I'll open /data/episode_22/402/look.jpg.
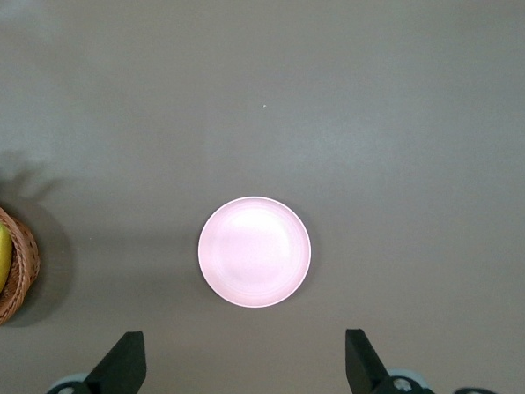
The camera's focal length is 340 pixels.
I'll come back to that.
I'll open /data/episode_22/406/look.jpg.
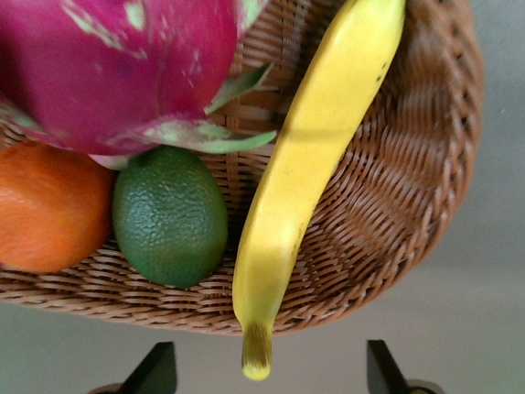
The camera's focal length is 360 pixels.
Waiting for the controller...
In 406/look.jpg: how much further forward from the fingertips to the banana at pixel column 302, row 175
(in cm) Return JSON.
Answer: {"answer_cm": 3.1}
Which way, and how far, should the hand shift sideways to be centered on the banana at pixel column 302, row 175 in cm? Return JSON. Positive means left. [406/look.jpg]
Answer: {"left_cm": -1.5}
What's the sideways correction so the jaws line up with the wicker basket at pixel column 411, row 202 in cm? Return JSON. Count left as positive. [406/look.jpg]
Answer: {"left_cm": -7.6}
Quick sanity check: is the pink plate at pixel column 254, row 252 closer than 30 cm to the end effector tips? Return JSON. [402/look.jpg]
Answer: {"answer": false}
